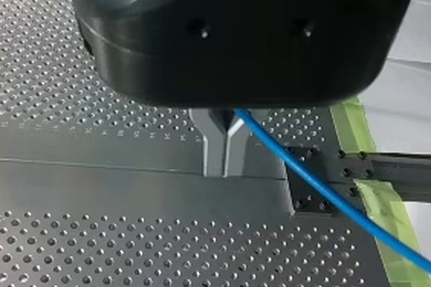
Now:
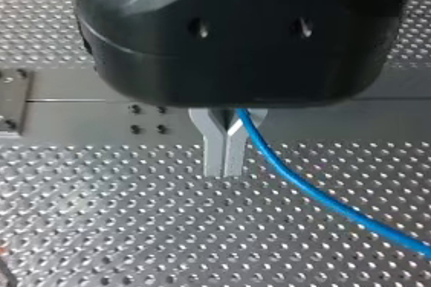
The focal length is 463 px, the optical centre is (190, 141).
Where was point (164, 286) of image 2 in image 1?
out of view
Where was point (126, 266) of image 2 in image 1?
out of view
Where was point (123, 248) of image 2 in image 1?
out of view
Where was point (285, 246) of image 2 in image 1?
out of view
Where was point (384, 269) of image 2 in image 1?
out of view
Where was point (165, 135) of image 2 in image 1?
out of view
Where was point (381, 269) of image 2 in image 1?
out of view
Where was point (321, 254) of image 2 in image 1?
out of view
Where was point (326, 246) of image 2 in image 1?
out of view
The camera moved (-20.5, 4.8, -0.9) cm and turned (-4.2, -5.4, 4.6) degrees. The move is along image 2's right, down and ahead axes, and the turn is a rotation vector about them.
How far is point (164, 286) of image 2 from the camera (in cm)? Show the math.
Match in image 1: out of view, so can't triangulate
Depth ≈ 42.8 cm
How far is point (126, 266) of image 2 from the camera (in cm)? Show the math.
Match in image 1: out of view, so can't triangulate
Depth ≈ 43.8 cm
